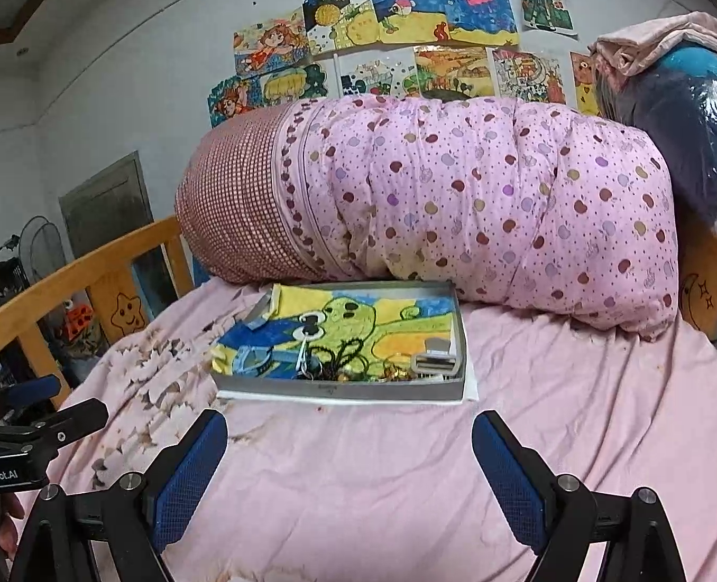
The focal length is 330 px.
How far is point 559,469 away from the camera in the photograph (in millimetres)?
233

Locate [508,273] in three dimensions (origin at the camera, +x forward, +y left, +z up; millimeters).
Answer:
(452, -225, 30)

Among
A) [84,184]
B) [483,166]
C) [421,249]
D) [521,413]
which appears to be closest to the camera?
[521,413]

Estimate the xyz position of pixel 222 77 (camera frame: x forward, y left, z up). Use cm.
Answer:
(103.0, 53.4, 88.6)

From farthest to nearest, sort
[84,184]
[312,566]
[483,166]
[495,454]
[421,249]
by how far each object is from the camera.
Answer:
1. [84,184]
2. [421,249]
3. [483,166]
4. [312,566]
5. [495,454]

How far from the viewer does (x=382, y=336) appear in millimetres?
499

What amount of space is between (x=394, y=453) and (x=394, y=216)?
0.34 metres

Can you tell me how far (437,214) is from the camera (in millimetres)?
466

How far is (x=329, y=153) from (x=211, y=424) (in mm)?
496

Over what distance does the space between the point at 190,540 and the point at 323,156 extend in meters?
0.56

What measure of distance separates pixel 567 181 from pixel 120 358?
2.554 feet

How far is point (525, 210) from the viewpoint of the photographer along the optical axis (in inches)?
16.15

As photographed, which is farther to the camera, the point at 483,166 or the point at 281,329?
the point at 281,329

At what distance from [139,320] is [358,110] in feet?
2.01

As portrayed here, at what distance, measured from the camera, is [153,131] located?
1.17 meters

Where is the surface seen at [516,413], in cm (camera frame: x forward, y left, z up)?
(31.9, -18.1, -13.4)

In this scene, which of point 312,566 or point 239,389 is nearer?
point 312,566

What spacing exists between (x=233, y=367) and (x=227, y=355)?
0.06 m

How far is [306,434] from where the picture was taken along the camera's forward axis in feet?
1.11

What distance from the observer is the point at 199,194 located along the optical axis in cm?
61.8

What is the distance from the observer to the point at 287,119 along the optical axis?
0.56 meters

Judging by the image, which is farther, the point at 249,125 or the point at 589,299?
the point at 249,125

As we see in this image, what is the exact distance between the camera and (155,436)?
33.8cm
